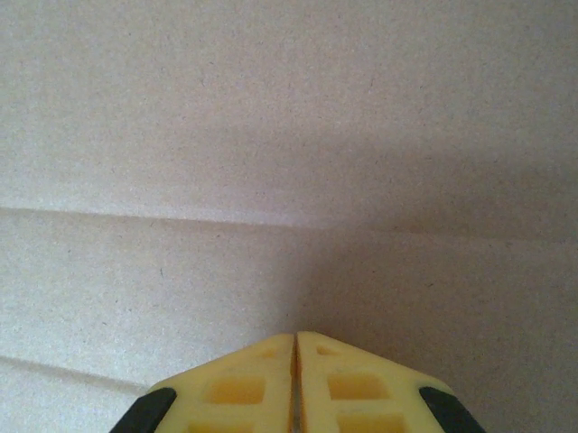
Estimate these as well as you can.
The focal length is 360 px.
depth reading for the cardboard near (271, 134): 0.099 m
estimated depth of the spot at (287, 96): 0.098 m
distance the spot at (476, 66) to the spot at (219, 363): 0.091 m
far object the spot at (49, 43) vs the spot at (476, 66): the spot at (49, 43)
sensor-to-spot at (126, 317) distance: 0.110 m
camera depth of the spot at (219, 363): 0.073 m
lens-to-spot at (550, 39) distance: 0.082 m
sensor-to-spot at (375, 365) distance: 0.071 m
